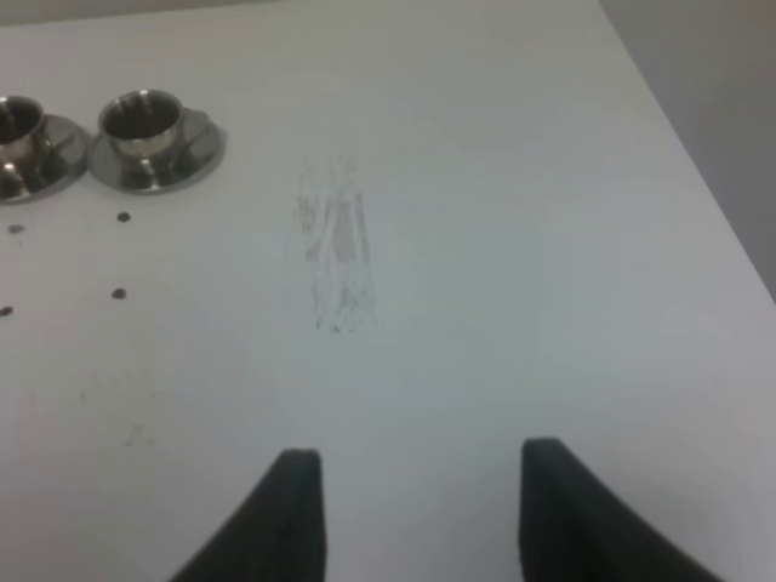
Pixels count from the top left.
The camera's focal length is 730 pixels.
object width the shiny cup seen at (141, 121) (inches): 2
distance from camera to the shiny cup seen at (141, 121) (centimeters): 53
